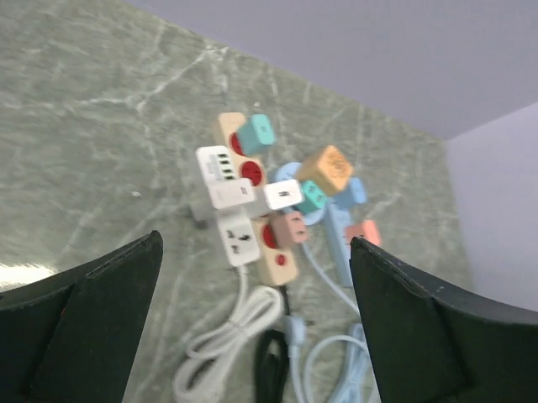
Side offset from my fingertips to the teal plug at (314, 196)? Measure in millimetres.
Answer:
Right 67 millimeters.
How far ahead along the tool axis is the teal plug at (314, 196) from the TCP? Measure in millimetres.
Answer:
214 millimeters.
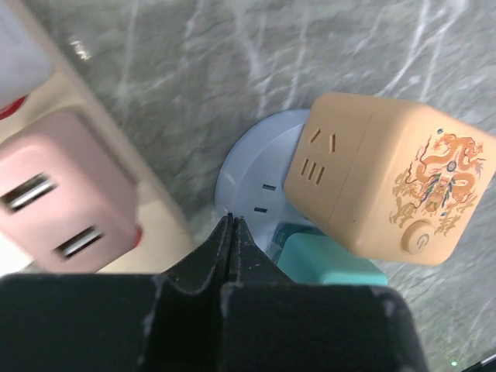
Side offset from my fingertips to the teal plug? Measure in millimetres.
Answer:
Right 35 millimeters.
